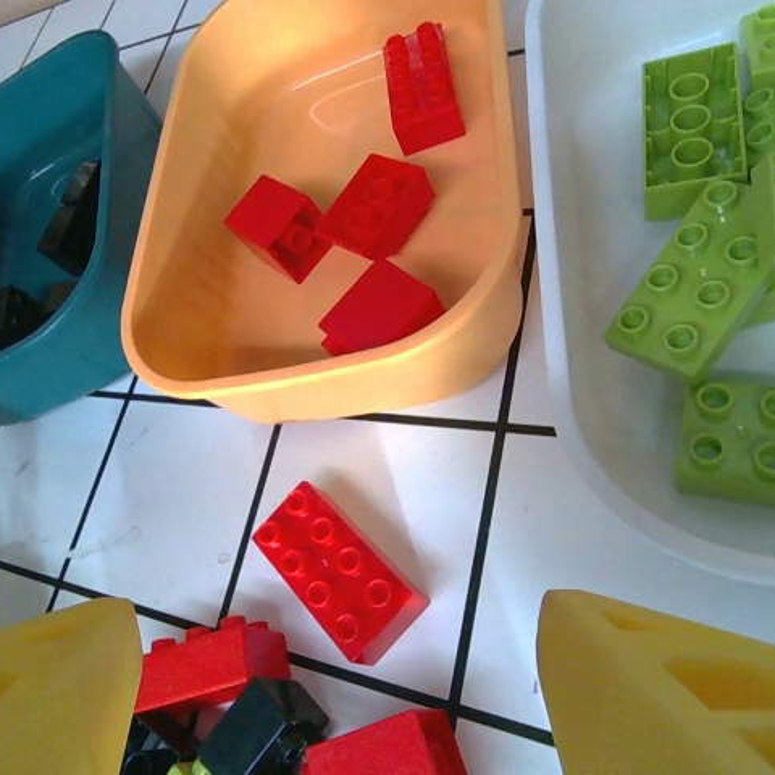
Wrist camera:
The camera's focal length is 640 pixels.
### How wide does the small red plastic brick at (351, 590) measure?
31 millimeters

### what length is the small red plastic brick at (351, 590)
64 millimeters

